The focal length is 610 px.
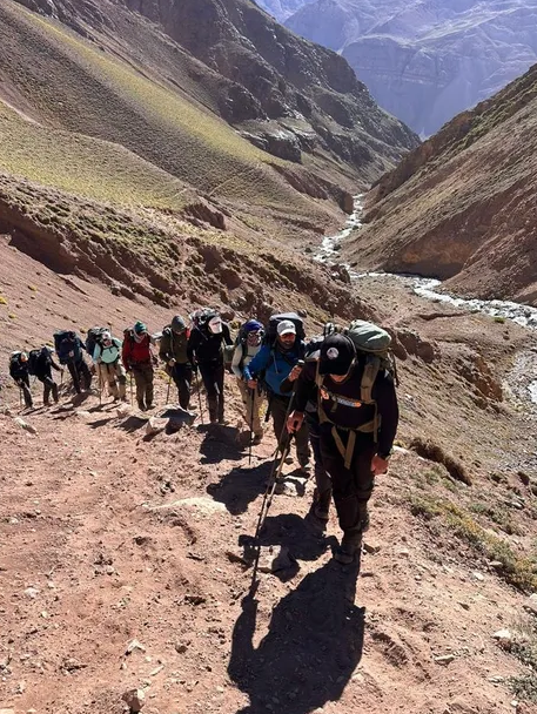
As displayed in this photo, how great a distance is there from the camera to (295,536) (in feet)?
19.8

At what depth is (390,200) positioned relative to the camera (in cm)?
7557

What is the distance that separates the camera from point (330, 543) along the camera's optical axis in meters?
6.01

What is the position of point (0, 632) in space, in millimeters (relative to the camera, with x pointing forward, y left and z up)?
(4377, 1907, -1960)

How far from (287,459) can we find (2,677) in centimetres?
468

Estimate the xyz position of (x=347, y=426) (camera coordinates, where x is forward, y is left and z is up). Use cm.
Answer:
(519, -67, -59)

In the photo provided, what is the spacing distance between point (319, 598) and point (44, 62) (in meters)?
87.3

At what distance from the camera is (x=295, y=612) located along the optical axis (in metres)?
4.94

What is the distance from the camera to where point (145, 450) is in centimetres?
813

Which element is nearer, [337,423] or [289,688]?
[289,688]

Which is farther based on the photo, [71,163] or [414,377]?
[71,163]

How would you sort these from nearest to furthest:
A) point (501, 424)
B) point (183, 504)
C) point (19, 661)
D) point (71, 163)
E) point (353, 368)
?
point (19, 661), point (353, 368), point (183, 504), point (501, 424), point (71, 163)

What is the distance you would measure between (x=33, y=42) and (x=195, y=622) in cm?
9086

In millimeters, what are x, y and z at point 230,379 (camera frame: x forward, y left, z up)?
(13836, 850, -517)

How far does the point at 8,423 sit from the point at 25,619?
5.25 metres

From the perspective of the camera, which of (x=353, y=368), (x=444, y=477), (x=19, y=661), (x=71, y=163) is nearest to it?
(x=19, y=661)

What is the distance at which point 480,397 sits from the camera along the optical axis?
24251 millimetres

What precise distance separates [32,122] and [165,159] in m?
20.8

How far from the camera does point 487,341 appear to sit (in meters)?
32.5

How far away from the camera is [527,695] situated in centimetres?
441

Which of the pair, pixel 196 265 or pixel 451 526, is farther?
pixel 196 265

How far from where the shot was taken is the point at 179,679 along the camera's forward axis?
13.4 ft

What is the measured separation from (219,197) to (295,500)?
229ft
